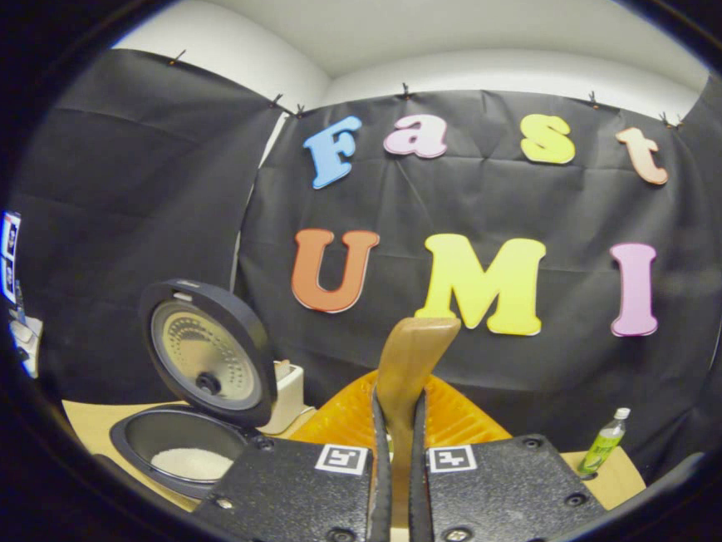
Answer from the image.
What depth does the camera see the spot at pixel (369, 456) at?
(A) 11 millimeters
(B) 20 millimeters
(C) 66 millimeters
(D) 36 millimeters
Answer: (C)
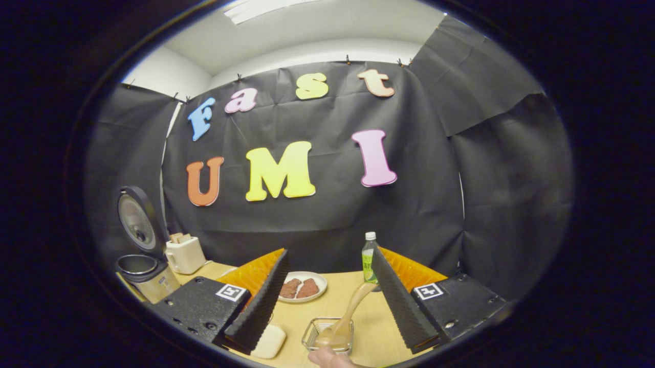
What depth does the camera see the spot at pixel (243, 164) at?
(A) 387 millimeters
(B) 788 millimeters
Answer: (B)
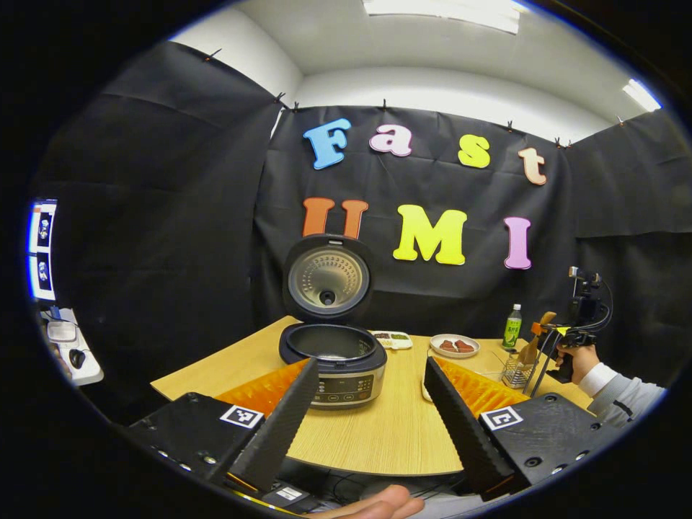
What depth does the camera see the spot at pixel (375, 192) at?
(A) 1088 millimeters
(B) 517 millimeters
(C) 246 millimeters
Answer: (A)
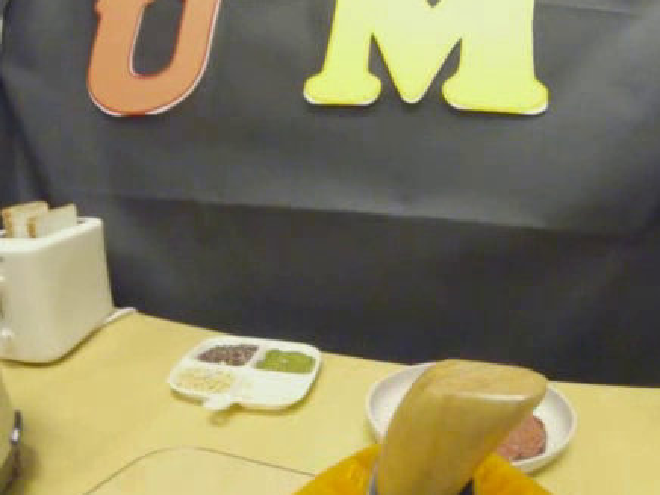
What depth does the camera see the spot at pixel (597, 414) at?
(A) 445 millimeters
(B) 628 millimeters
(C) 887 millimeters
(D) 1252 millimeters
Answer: (A)
